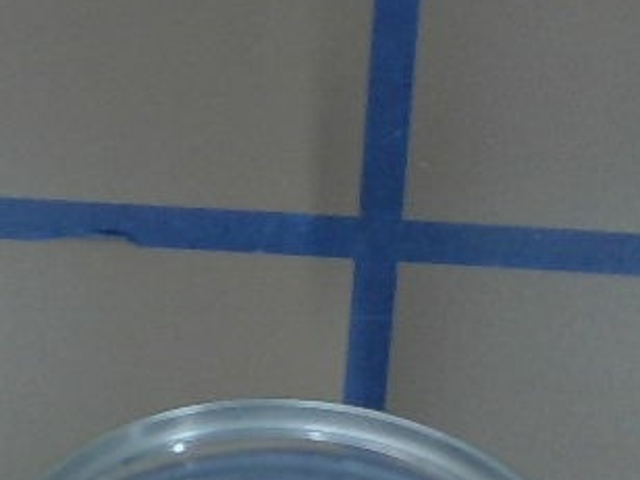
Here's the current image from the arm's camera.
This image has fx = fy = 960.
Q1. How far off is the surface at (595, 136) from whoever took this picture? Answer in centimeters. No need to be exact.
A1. about 22 centimeters

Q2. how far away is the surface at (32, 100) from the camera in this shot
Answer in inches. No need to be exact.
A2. about 8 inches

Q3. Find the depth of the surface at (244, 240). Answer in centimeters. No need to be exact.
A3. about 22 centimeters

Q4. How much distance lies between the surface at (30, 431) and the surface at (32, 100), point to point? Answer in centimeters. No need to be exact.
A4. about 8 centimeters

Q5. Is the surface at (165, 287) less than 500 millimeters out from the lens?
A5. yes

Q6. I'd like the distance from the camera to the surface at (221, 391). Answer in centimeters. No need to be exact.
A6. about 23 centimeters

